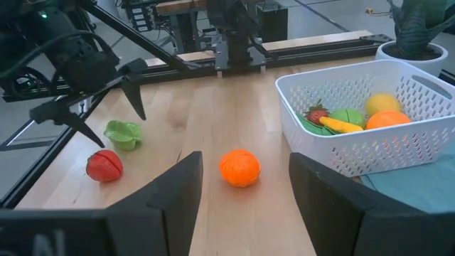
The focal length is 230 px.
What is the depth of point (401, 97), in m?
0.344
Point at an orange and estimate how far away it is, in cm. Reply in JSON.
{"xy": [239, 168], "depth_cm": 28.9}
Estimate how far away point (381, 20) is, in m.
3.127
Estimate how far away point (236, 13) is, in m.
0.500
